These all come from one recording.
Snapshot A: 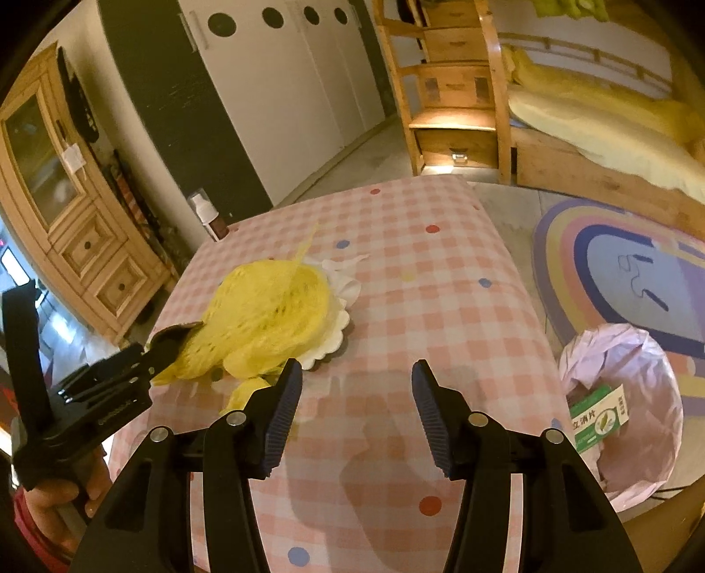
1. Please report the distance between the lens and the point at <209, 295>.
31.4 centimetres
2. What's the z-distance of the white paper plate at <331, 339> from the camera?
19.0 centimetres
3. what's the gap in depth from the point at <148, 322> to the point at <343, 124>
48.4 centimetres
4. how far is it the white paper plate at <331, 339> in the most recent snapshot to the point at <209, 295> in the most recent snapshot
21.3 centimetres
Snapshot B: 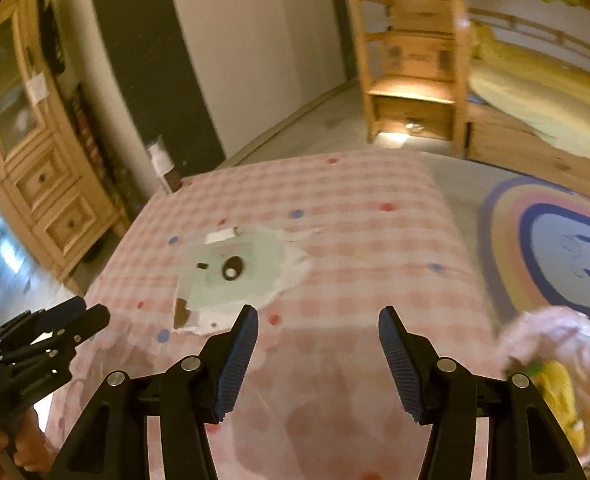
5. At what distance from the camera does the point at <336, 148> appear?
131.0 centimetres
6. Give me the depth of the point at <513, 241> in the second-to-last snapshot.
80.4 centimetres
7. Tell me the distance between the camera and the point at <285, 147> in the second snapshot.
143.9 centimetres
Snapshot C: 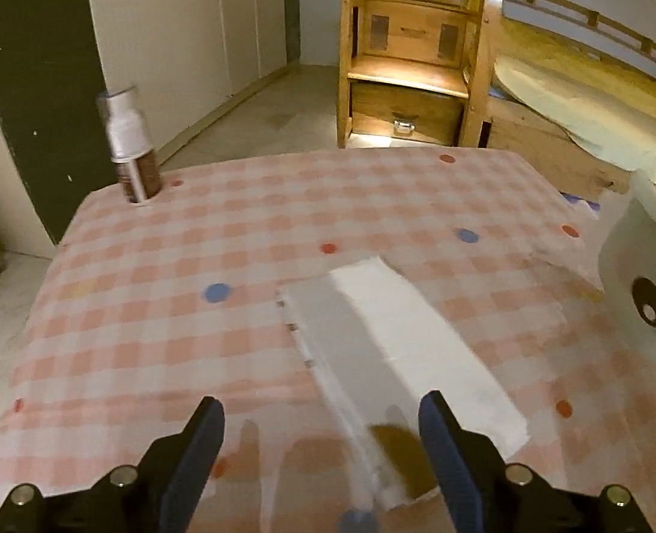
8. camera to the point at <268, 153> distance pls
128.6 centimetres
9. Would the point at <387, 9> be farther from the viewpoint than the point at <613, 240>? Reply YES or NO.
YES
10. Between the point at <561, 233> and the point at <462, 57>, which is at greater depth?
the point at <462, 57>
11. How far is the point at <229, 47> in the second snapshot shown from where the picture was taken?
108.5 centimetres
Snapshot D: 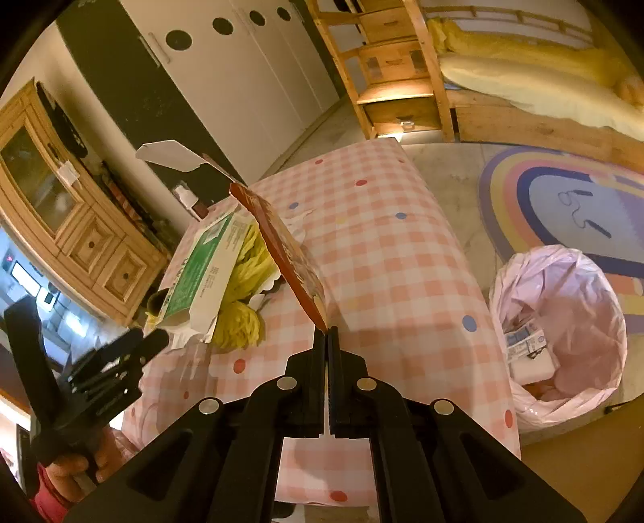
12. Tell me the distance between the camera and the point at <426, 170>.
95.6 centimetres
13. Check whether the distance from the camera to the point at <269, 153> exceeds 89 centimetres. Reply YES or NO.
YES
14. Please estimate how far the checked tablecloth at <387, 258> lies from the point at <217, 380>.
20.1 centimetres
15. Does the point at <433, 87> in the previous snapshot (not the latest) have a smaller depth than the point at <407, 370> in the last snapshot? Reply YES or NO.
NO
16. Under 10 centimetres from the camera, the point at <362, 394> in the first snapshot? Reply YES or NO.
NO
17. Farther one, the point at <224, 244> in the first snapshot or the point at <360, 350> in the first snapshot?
the point at <224, 244> in the first snapshot
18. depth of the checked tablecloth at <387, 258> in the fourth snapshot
22.2 centimetres
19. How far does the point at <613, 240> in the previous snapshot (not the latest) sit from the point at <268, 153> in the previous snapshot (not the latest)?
125.5 centimetres
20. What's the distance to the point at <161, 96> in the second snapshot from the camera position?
91.1 centimetres
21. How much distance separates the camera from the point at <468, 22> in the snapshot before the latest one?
115.4 centimetres
